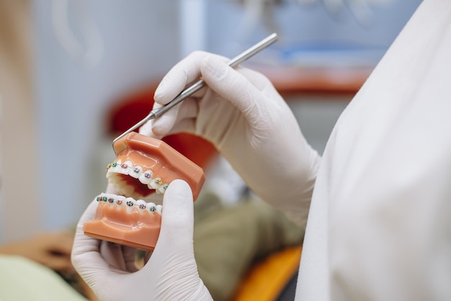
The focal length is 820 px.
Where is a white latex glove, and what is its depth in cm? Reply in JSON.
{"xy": [242, 128], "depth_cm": 72.2}
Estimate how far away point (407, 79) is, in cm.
57.0
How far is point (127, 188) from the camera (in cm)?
65.0
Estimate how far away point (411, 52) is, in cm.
58.8
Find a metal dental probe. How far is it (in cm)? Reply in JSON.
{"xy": [202, 83], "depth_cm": 68.2}
